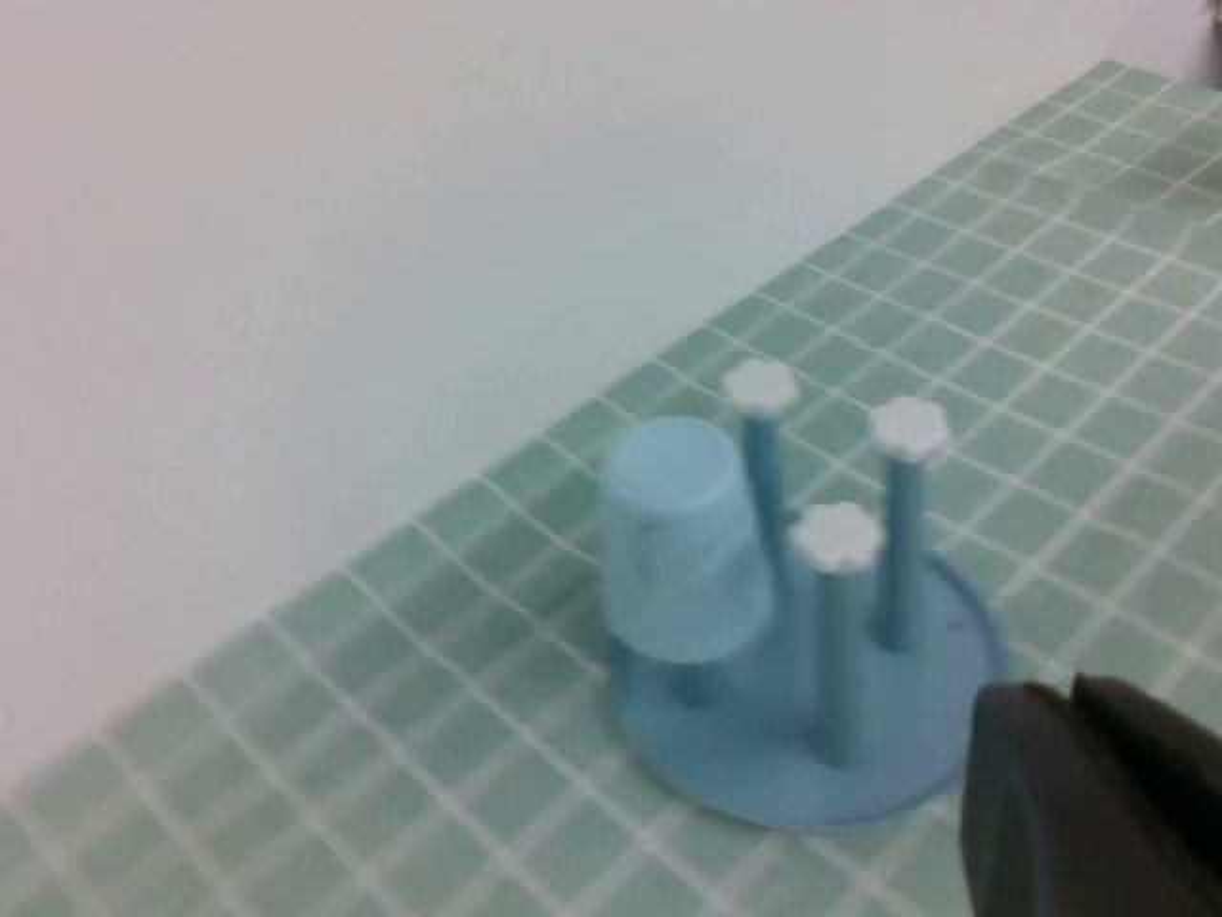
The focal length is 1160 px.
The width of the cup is 0.064 m.
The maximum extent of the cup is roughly 0.101 m.
